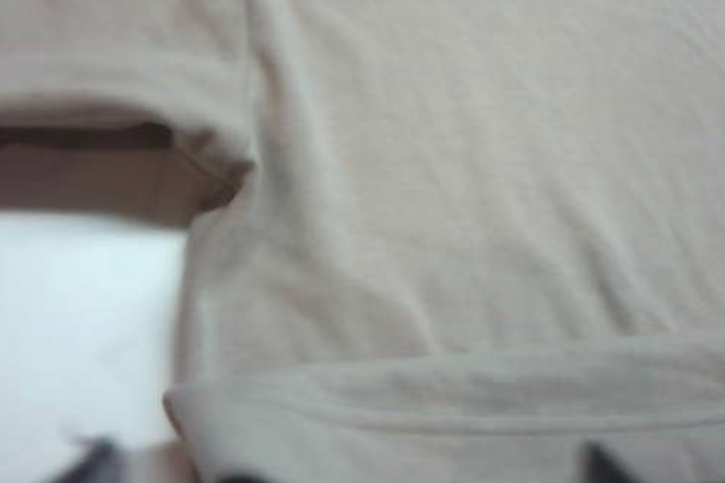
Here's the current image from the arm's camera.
Q: How far does the cloth at [519, 104] sit from the gripper fingertips? Answer in a sentence.
A: I estimate 188 mm.
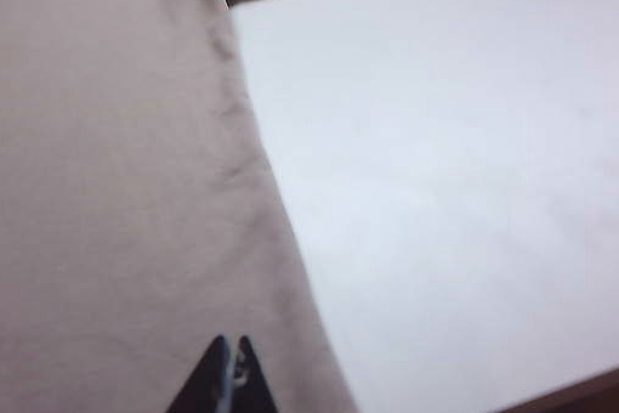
Q: How far does the T-shirt at [87, 225] sit from the gripper fingertips? Answer in a sentence.
A: I estimate 241 mm.
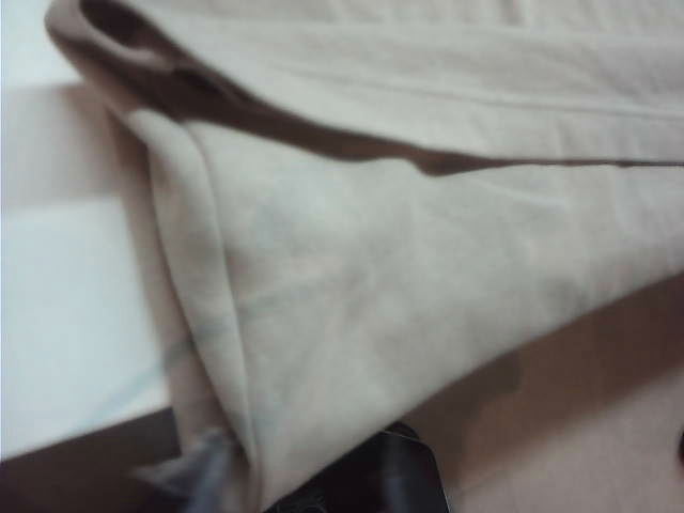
Q: How far does the cloth at [402, 187] sit from the gripper fingertips? Answer in a sentence.
A: I estimate 89 mm.
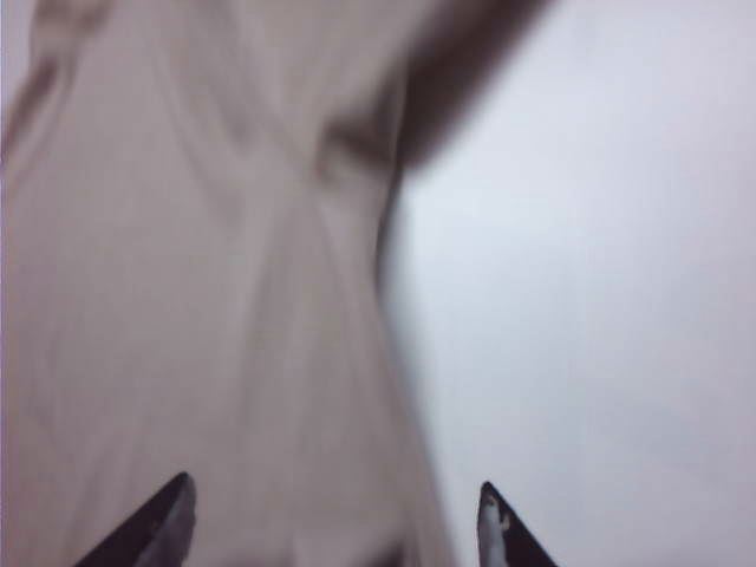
Q: How far does the cloth at [201, 147] sit from the gripper fingertips? Answer in a sentence.
A: I estimate 197 mm.
